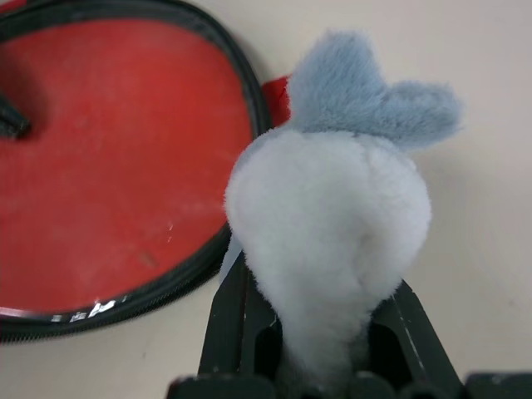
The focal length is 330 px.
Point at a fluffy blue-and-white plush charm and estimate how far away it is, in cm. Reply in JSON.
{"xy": [332, 207], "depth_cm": 6.0}
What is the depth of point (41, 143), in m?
0.176
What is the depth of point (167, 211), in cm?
17.0
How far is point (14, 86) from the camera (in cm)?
18.1
